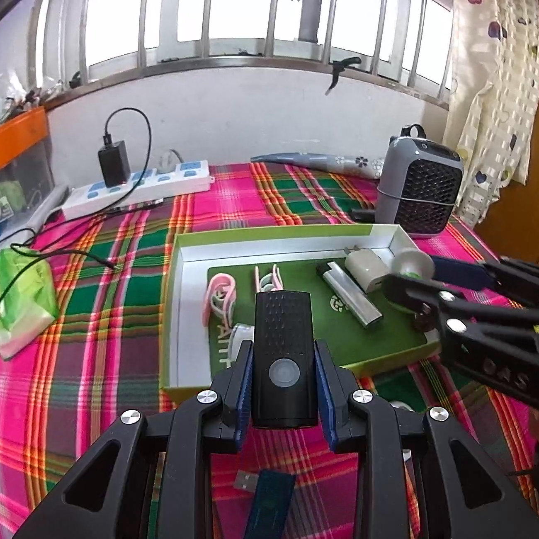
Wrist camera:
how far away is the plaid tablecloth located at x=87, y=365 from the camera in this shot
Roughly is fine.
16 cm
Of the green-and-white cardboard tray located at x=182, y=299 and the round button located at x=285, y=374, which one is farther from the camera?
the green-and-white cardboard tray
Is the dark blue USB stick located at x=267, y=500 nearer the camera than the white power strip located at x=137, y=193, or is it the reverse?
the dark blue USB stick
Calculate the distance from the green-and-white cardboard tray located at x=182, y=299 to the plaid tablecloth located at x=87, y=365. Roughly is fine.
11 cm
